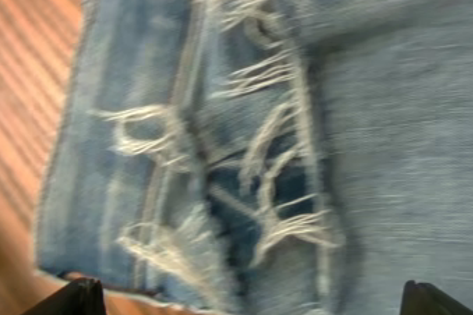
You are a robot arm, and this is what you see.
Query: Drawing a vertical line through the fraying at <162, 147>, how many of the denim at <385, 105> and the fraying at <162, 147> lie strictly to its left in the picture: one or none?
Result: None
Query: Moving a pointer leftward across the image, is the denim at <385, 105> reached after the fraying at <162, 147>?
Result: No
